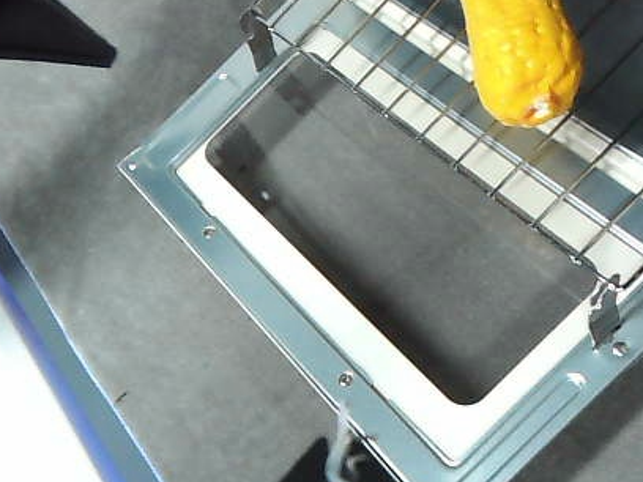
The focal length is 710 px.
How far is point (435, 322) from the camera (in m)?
0.37
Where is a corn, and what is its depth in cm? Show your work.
Location: (522, 40)
Endpoints: (468, 38), (565, 17)
Apparent span = √((565 - 468)² + (38 - 17)²) = 99 px
Physical span ≈ 3.9 cm
Distance from the camera = focal length × physical span / apparent span = 710 × 3.9 / 99 = 28.0 cm
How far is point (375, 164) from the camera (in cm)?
41.1
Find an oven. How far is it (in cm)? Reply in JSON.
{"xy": [459, 271], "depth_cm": 37.4}
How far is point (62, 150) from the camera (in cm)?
49.8
